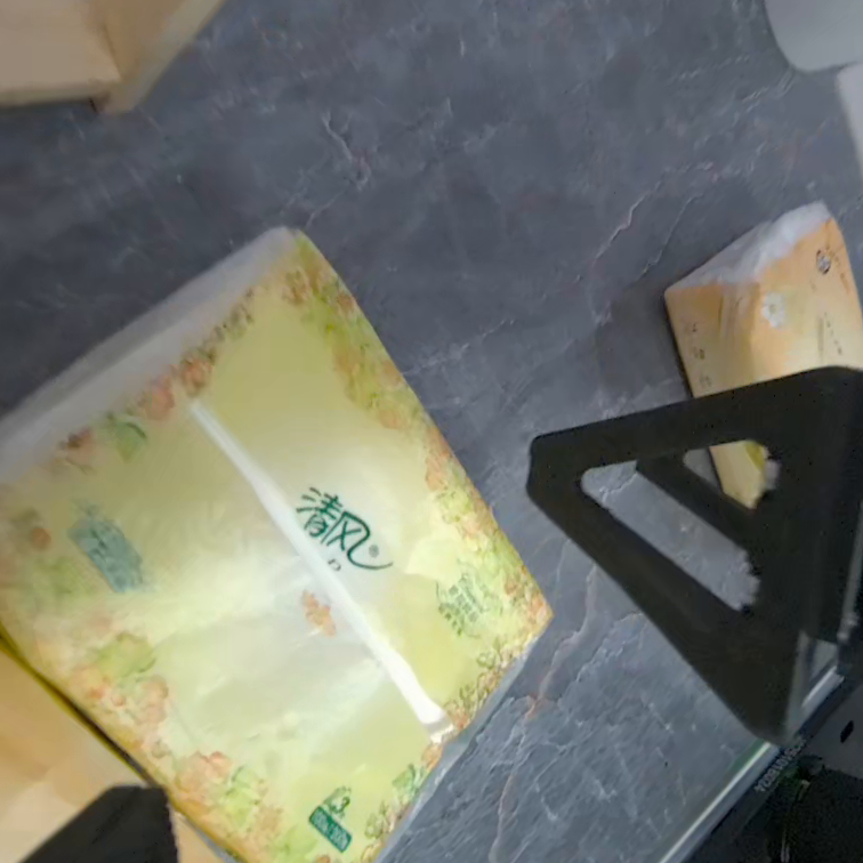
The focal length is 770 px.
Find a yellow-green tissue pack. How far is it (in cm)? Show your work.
Location: (223, 535)
Opposite edges: (92, 353), (424, 784)
Apparent size = sqrt((424 - 92)^2 + (784 - 353)^2) = 544 px
Real size ≈ 12.6 cm
Distance from the camera = focal length * real size / apparent size = 770 * 12.6 / 544 = 17.8 cm
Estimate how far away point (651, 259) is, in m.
0.33
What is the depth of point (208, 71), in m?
0.21
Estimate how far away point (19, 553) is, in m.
0.14
